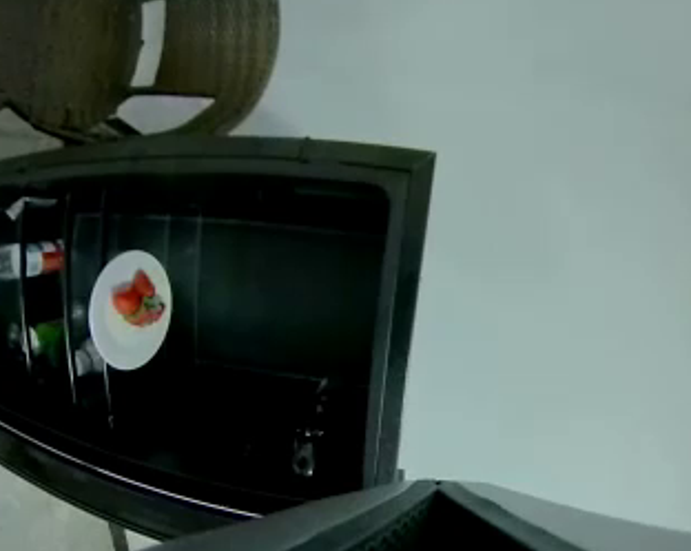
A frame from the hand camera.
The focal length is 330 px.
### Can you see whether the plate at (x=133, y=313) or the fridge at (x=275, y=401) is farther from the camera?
fridge

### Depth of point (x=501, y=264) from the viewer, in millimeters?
769

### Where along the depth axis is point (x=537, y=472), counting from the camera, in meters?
0.737

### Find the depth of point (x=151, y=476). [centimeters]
33.2

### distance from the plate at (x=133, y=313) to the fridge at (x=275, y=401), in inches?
10.0

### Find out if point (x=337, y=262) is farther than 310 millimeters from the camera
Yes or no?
yes

